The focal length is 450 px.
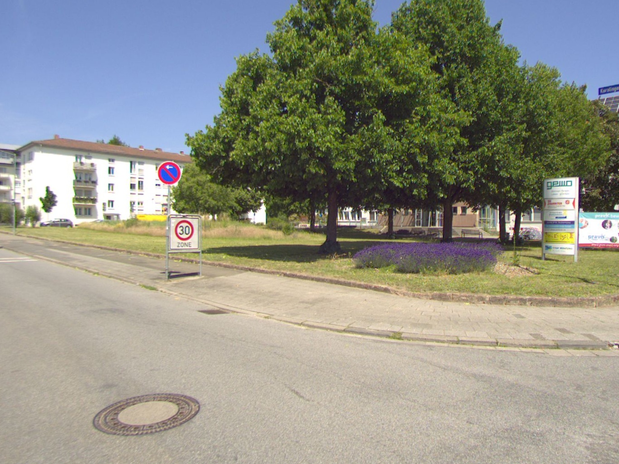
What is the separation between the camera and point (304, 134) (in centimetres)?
1251

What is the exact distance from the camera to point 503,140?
17.7m

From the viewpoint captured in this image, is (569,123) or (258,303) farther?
(569,123)

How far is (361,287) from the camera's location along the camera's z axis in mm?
9883

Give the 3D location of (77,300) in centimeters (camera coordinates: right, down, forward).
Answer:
(-438, 126, 891)

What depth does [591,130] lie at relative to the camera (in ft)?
78.3

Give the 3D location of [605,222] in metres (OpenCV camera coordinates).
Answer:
(15.05, -0.45, 21.85)

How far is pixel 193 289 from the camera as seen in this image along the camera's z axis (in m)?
10.7

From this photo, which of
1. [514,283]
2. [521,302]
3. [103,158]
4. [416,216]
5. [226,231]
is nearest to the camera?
[521,302]

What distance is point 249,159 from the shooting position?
14200 mm

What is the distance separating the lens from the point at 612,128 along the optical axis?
25.6 metres

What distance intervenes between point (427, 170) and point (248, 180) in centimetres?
644

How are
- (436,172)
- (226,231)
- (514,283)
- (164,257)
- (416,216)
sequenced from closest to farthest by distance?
(514,283) < (436,172) < (164,257) < (226,231) < (416,216)

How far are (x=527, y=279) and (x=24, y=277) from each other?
12.6m

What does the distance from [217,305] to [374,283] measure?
3328mm

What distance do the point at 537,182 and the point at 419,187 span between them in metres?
8.92

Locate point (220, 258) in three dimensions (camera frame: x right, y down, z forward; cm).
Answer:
(-294, 86, 1537)

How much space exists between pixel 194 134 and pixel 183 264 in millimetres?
4239

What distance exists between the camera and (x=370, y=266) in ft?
39.2

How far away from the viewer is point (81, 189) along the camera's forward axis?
78.2 metres

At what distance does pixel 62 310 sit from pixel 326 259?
8617mm

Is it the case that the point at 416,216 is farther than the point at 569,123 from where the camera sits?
Yes

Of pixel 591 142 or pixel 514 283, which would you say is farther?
pixel 591 142
